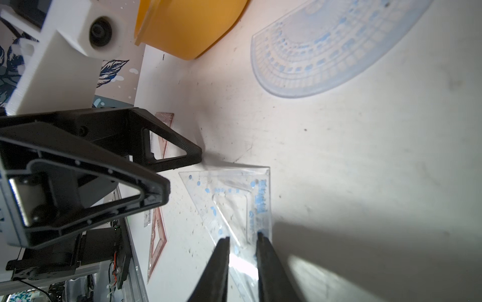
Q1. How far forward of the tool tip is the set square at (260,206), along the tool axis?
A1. about 1.7 cm

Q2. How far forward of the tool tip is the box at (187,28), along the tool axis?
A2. about 12.4 cm

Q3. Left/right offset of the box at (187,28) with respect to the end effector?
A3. 5.1 cm left

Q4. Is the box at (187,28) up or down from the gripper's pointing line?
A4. up

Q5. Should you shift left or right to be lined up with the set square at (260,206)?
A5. right

